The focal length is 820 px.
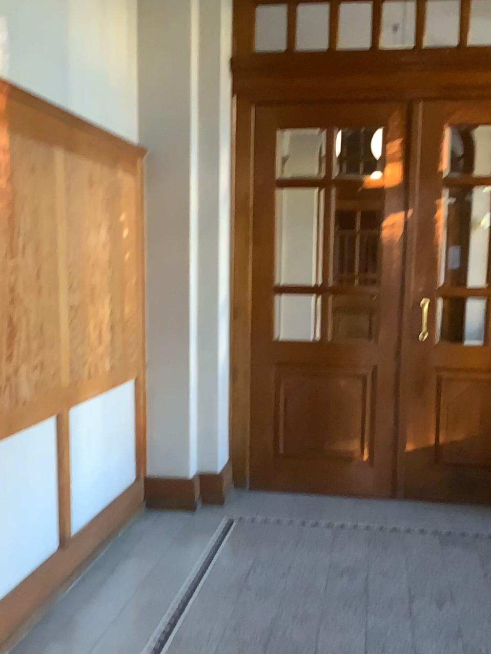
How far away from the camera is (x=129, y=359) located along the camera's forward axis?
194 inches

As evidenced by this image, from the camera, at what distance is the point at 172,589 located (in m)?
3.91

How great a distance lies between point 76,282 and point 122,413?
1.11 metres

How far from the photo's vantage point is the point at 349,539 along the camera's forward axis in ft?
15.2

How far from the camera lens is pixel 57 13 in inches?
149

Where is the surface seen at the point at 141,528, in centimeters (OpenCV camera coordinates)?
(-63, 121, 487)

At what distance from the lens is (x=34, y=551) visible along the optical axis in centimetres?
359

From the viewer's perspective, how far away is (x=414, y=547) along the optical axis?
4507 millimetres

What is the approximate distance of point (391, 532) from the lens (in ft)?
15.7

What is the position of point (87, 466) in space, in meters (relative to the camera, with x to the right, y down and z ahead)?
(-0.83, 0.74, 4.27)

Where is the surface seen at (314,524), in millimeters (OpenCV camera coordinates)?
(421, 1203, 4924)

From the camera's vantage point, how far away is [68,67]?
394 cm

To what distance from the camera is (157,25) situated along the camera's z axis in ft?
16.5

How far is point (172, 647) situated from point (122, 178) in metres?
2.63
